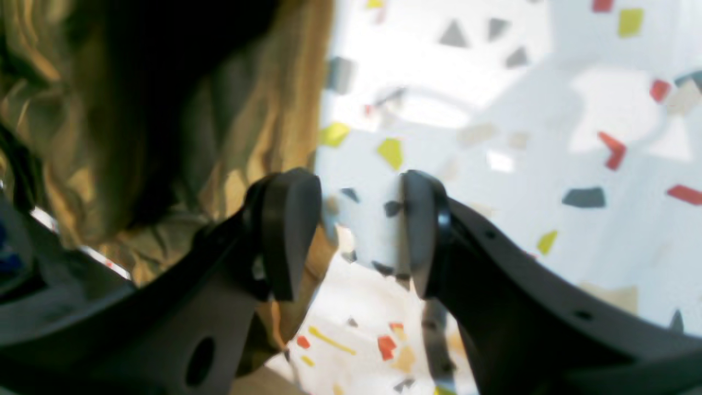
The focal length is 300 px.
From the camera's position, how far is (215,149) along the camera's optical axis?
15.5 cm

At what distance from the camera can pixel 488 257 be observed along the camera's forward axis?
0.07m

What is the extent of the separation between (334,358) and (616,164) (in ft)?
0.52

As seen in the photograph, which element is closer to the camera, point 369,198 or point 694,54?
point 694,54

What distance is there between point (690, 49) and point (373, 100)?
90 mm

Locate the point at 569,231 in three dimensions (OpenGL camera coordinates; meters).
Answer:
(0.076, -0.012, -0.104)

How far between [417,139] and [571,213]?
5.9 cm

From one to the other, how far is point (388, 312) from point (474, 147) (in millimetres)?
86

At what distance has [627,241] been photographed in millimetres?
97

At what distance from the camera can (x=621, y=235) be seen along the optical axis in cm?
9.8

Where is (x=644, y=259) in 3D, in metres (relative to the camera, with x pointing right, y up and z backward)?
(0.095, -0.020, -0.097)

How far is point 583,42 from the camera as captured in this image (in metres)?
0.09

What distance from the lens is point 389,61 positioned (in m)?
0.11

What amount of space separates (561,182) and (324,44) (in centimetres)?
9.9

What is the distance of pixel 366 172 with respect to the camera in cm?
12.6

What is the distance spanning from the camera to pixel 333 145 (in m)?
0.13

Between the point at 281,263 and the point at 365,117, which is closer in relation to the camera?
the point at 281,263

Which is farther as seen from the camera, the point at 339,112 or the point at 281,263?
the point at 339,112

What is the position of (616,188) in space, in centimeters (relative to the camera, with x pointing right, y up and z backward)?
(8.4, 0.3, -9.4)

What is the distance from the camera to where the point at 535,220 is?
107 mm

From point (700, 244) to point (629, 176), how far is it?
2.9 cm
